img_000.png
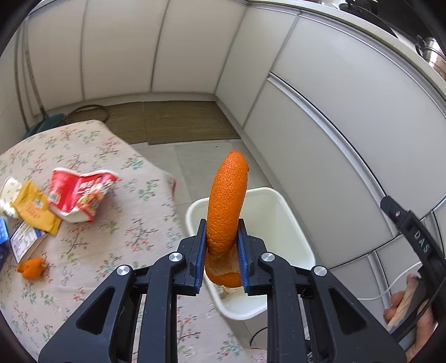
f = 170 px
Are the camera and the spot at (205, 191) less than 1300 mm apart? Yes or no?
Yes.
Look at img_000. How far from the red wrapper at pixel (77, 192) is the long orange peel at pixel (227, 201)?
266 mm.
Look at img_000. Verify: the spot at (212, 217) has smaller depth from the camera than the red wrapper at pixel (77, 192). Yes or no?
Yes.
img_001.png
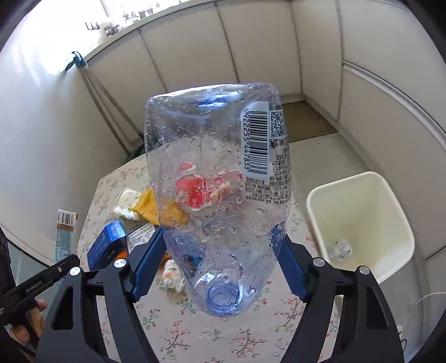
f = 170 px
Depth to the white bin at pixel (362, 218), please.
348 mm.
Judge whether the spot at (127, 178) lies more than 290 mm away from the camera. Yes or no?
Yes.
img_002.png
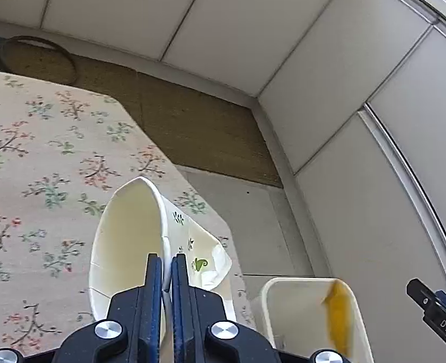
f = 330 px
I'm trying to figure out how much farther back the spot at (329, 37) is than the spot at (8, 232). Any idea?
692 mm.
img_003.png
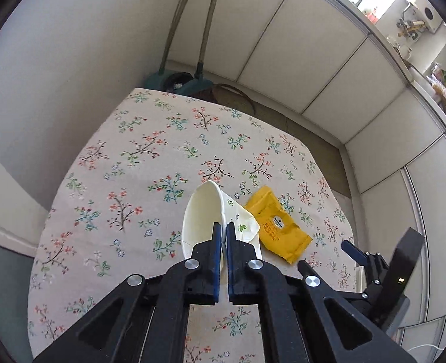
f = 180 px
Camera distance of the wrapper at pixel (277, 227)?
284 mm.
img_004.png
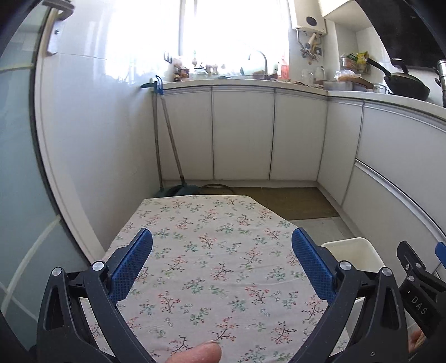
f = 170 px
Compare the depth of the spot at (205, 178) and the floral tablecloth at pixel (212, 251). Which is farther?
The spot at (205, 178).
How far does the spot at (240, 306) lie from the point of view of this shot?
302 mm.
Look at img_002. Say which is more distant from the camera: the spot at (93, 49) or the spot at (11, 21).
The spot at (93, 49).
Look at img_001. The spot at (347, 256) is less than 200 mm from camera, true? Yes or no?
No.
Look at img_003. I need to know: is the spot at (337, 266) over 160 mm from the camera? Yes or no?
Yes.
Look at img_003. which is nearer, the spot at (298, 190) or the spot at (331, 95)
The spot at (298, 190).
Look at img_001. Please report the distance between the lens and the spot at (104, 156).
782 mm.
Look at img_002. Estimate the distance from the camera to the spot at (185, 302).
93 mm.
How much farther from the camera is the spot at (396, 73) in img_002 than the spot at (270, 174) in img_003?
423 mm.
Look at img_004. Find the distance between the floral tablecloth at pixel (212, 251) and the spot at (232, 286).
124 mm.
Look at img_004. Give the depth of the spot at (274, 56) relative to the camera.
1343 mm.
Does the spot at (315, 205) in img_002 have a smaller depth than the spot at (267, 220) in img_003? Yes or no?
No.
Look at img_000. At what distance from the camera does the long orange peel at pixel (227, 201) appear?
104 mm.
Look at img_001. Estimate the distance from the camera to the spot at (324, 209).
331 mm.
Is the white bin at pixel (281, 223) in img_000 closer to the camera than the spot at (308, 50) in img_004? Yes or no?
Yes.
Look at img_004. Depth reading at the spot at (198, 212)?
599 mm.
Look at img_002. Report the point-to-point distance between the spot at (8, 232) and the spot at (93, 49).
821 mm.
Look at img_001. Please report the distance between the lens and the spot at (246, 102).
73 mm.
